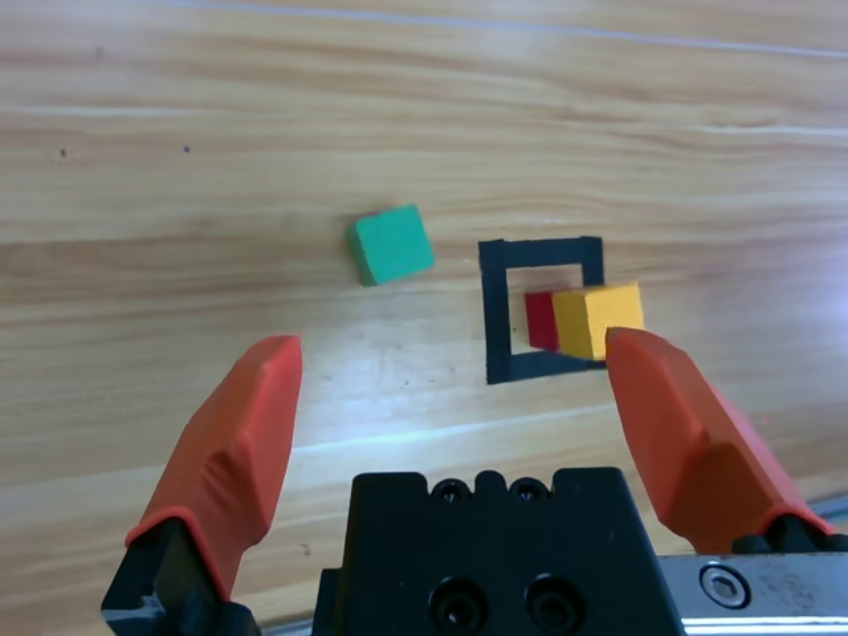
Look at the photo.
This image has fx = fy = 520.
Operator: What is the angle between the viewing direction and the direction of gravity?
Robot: 16 degrees
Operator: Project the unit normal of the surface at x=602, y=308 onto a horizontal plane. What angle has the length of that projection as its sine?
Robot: 0 degrees
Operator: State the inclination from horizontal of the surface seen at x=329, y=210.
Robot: 0 degrees
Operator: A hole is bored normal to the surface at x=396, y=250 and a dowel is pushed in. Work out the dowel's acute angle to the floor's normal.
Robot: 0 degrees
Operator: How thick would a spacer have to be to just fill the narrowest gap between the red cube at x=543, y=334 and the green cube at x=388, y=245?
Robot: 3.3 inches
